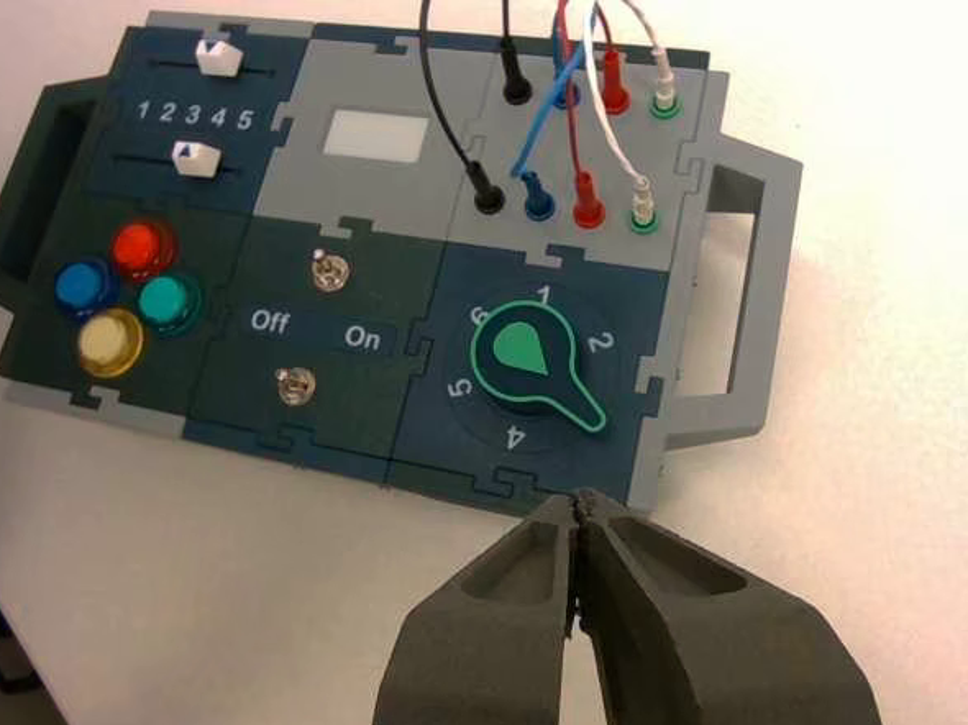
The blue button seen at (87, 287) has a width of 1.1 in.
The blue button seen at (87, 287) lies at roughly 13.0 in from the camera.
